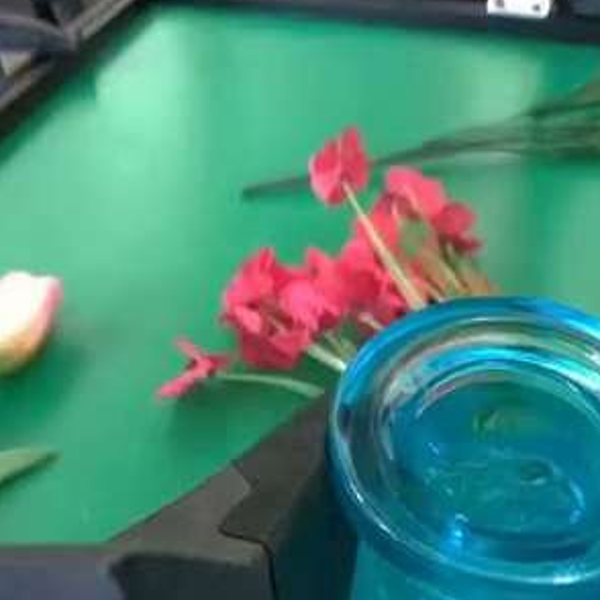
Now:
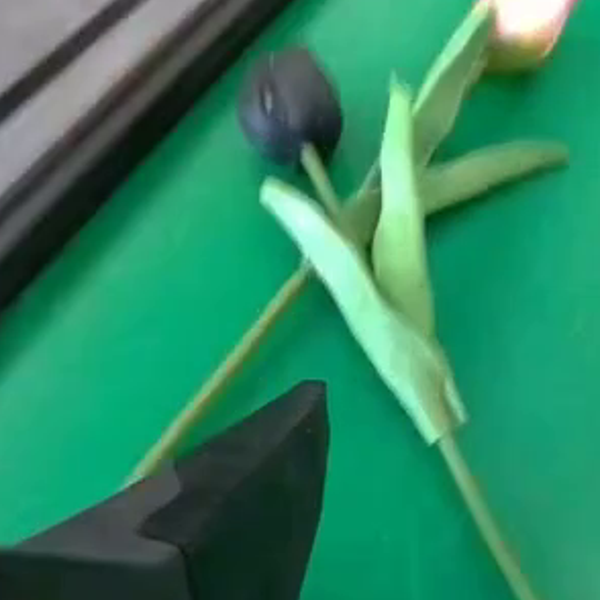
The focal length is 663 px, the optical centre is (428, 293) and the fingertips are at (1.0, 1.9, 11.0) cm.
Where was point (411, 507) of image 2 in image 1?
out of view
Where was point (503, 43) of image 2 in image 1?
out of view
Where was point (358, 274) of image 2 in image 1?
out of view
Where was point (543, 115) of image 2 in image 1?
[32, 410]
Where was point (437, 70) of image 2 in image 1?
out of view
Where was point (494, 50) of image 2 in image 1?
out of view
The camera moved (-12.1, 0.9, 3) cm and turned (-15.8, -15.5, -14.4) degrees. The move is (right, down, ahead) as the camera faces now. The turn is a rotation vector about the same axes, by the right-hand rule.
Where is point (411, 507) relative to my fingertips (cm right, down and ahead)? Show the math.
Match in image 1: out of view, so can't triangulate
Depth by eye ~ 18.0 cm
Right of the camera = (x - centre x) * depth / focal length = (411 - 428) * 18.0 / 663 = -0.5 cm
Down from the camera = (y - centre y) * depth / focal length = (507 - 293) * 18.0 / 663 = 5.8 cm
From the fingertips = (right, down, depth) - fingertips = (-0.5, 5.8, 18.0) - (1.0, 1.9, 11.0) = (-1.5, 3.9, 7.0) cm
Between the fingers? no
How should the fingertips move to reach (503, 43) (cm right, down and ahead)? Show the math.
Match in image 1: out of view, so can't triangulate
Depth by eye ~ 24.0 cm
Right of the camera = (x - centre x) * depth / focal length = (503 - 428) * 24.0 / 663 = 2.7 cm
Down from the camera = (y - centre y) * depth / focal length = (43 - 293) * 24.0 / 663 = -9.0 cm
From the fingertips = (right, down, depth) - fingertips = (2.7, -9.0, 24.0) - (1.0, 1.9, 11.0) = (1.7, -10.9, 13.0) cm
Between the fingers? no
